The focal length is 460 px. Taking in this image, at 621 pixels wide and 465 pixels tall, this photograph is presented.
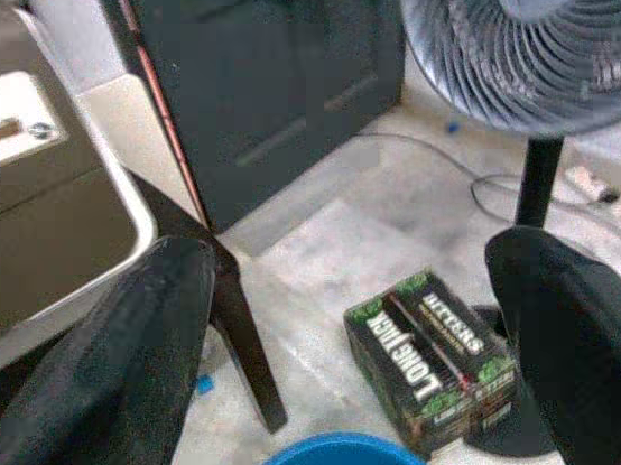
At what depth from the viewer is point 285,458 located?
1.714 ft

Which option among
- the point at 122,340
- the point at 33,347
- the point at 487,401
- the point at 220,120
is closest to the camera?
the point at 122,340

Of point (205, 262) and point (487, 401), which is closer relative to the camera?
point (205, 262)

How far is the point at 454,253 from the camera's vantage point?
997mm

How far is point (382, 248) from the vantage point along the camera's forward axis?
40.65 inches

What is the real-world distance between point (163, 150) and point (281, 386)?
50.2 cm

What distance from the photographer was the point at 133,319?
6.8 cm

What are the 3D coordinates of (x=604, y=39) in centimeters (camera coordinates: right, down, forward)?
(22.3, -14.6, 33.2)

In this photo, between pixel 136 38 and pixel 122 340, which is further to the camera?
pixel 136 38

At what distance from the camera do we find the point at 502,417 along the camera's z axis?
0.722 meters

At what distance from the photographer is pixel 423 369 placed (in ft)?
2.212

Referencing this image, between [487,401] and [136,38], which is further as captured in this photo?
[136,38]

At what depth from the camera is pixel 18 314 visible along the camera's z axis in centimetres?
34.8

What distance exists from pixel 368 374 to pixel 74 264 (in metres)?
0.550

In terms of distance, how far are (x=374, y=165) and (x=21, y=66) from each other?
3.318 feet

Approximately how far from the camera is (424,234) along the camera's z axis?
3.437 ft

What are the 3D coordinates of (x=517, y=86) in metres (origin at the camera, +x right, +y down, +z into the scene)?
(0.180, -0.127, 0.387)

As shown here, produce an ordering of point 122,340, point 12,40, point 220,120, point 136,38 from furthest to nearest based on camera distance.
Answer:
point 220,120 > point 136,38 > point 12,40 > point 122,340

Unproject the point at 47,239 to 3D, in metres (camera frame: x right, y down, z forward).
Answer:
(-0.196, 0.005, 0.345)

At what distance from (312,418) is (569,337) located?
0.788m

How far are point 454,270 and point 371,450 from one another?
51.7cm

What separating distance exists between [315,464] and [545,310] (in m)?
0.551

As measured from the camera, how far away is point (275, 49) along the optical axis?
1001 millimetres
